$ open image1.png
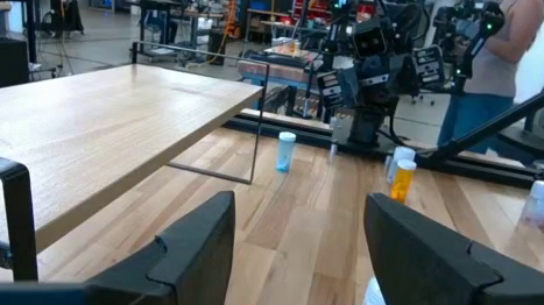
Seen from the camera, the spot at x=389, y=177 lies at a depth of 0.648 m.
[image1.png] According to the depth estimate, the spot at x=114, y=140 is 0.269 m from the camera.
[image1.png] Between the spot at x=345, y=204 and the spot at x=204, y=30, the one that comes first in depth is the spot at x=345, y=204.
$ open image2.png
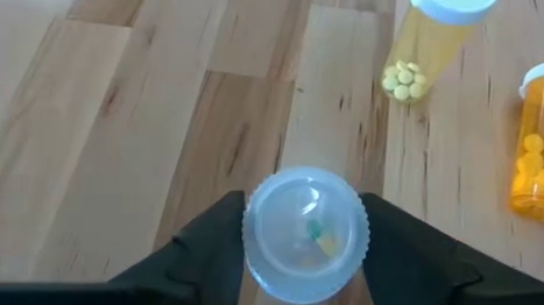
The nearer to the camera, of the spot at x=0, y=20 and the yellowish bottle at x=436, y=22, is the yellowish bottle at x=436, y=22.
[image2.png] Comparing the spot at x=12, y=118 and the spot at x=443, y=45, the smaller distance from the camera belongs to the spot at x=443, y=45.
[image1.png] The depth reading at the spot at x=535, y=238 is 0.526 m.
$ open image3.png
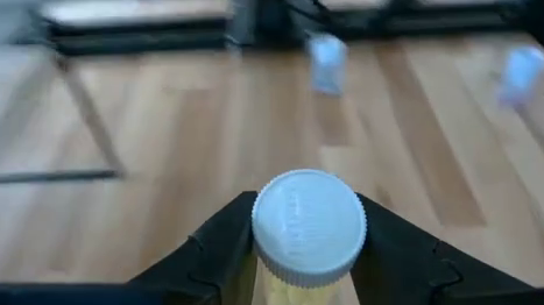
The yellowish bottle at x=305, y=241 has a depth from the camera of 0.084 m.
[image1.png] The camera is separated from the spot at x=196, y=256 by 0.068 m.
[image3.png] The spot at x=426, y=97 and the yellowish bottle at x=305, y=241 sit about 0.406 m from each other.
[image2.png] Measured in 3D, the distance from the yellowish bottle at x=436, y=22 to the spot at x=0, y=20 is 0.215 m.
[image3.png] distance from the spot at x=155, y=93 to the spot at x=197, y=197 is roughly 0.182 m
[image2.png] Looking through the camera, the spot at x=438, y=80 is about 0.180 m away.
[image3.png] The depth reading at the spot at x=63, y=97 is 0.483 m.
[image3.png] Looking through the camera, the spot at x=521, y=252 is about 0.302 m away.
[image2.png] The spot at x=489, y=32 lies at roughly 0.189 m from the camera.
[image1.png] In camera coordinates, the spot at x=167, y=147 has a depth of 0.272 m.
